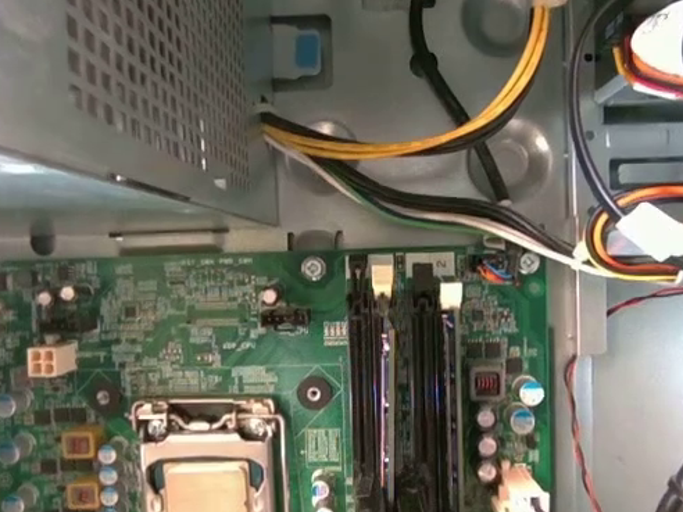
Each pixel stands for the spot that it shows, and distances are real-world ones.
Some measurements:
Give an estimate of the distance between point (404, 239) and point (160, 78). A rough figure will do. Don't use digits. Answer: four inches
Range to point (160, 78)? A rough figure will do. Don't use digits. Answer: four inches
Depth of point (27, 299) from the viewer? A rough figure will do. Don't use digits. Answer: eight inches
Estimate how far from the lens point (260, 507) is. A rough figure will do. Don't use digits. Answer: seven inches
